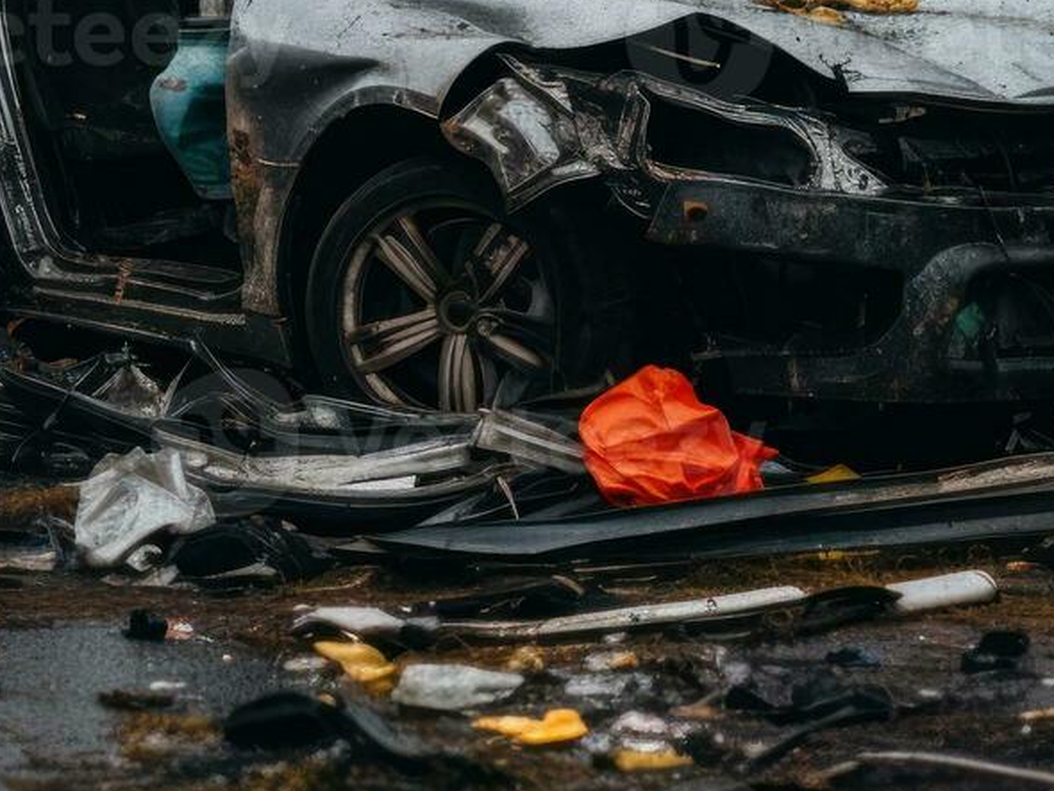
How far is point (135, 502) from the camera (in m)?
6.043
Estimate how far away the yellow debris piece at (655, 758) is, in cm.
441.4
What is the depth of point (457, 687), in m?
4.828
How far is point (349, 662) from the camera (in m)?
5.043
